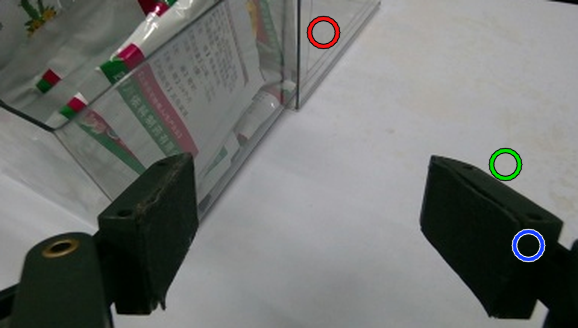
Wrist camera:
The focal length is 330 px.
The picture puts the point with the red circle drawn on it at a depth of 30.3 centimetres.
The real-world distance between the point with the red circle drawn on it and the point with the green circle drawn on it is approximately 18.5 centimetres.
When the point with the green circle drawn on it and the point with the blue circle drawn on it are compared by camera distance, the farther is the point with the green circle drawn on it.
